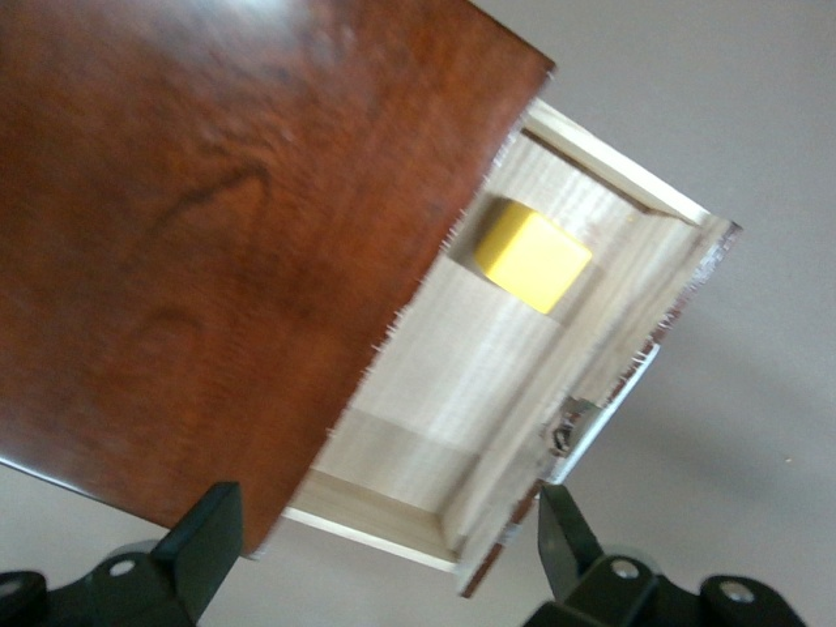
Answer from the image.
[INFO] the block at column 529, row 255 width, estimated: 0.066 meters
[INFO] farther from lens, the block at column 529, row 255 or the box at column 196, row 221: The block
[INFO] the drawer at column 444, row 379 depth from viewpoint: 0.392 meters
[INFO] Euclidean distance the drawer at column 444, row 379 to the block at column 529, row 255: 0.128 meters
